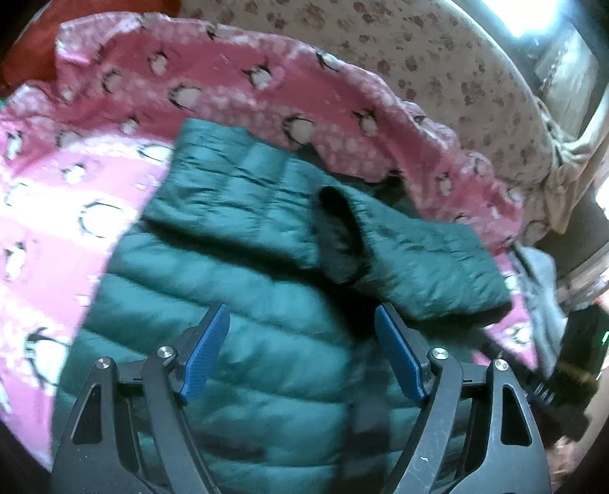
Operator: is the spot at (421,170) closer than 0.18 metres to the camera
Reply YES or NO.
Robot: NO
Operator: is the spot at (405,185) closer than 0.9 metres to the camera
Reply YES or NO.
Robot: YES
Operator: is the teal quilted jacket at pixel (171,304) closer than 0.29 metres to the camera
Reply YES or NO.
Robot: YES
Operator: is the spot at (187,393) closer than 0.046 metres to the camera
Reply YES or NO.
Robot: NO
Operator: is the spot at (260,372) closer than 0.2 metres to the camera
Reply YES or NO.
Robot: YES
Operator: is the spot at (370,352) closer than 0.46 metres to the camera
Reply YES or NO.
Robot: YES
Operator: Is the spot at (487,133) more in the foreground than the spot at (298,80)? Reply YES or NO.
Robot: NO
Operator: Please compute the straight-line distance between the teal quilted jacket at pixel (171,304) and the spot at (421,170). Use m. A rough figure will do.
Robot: 0.41
